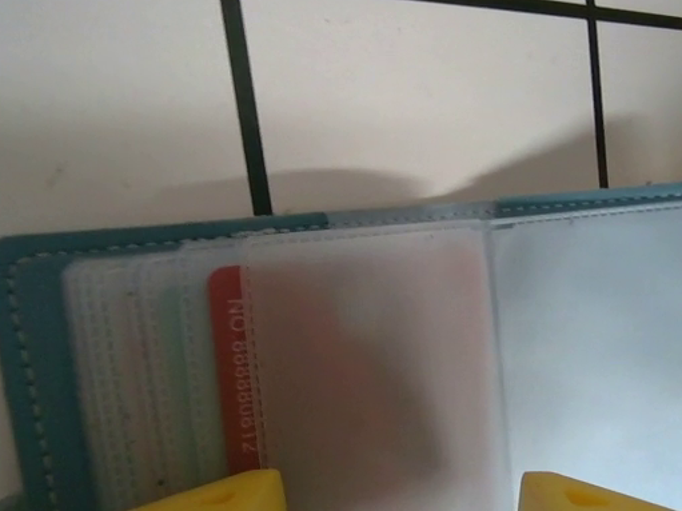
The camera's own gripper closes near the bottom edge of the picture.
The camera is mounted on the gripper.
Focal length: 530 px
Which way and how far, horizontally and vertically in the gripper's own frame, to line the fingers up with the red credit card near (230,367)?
Left by 2.9 cm and up by 2.3 cm.
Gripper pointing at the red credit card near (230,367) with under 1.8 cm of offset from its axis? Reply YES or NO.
NO.
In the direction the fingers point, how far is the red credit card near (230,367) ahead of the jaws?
0.7 cm.
